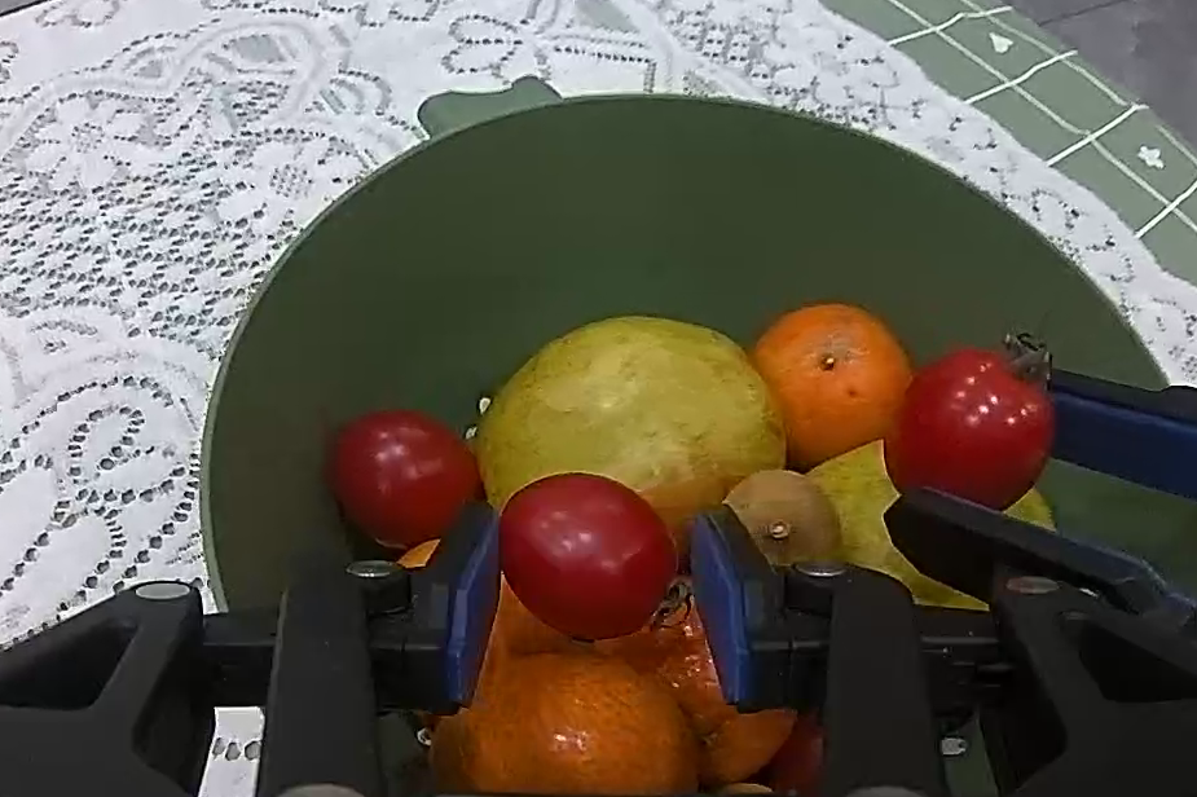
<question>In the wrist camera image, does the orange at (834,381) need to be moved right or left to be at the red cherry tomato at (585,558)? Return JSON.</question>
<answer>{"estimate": "left"}</answer>
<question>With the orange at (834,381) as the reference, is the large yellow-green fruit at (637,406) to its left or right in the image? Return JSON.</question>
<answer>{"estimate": "left"}</answer>
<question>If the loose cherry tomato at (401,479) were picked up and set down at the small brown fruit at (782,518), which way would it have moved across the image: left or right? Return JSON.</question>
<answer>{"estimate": "right"}</answer>
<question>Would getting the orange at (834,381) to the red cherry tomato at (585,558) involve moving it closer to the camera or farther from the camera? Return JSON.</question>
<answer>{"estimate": "closer"}</answer>
